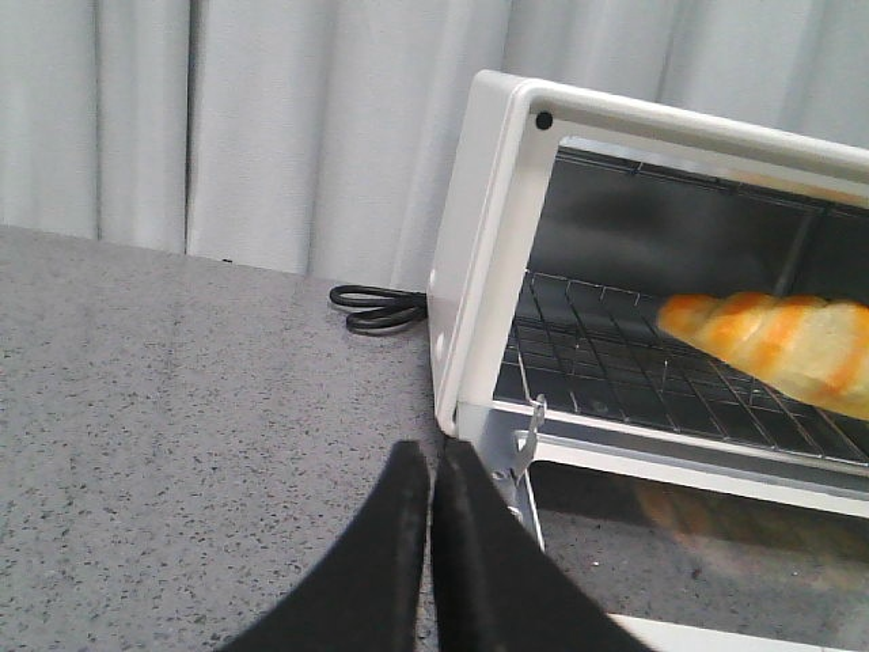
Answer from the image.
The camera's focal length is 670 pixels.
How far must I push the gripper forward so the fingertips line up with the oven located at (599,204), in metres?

0.412 m

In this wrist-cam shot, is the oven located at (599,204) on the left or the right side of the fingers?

Right

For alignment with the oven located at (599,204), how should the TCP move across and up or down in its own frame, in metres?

Right by 0.133 m / down by 0.041 m

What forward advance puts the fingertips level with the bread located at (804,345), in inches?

8.2 in

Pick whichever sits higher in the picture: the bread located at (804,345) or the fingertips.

The bread located at (804,345)

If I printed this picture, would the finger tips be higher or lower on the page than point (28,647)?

Higher

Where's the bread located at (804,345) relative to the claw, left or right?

Right

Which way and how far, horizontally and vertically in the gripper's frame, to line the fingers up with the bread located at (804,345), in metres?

Right by 0.188 m / down by 0.069 m

